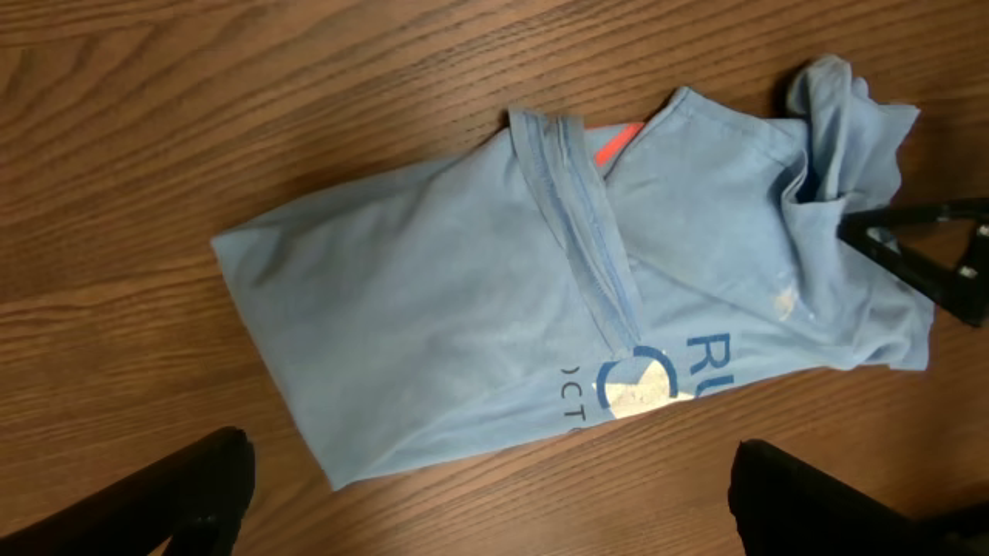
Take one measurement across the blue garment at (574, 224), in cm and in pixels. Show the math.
Real span ≈ 21.1 cm
Endpoints: (552, 117), (614, 417)
Apparent span = sqrt((614 - 552)^2 + (417 - 117)^2) = 306 px
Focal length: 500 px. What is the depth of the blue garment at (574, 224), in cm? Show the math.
Distance = focal length * real span / apparent span = 500 * 21.1 / 306 = 34.5 cm
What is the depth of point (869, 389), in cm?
39.1
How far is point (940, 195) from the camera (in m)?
0.352
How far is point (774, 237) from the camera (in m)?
0.322
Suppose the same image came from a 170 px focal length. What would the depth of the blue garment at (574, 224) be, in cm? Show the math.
Distance = focal length * real span / apparent span = 170 * 21.1 / 306 = 11.7 cm
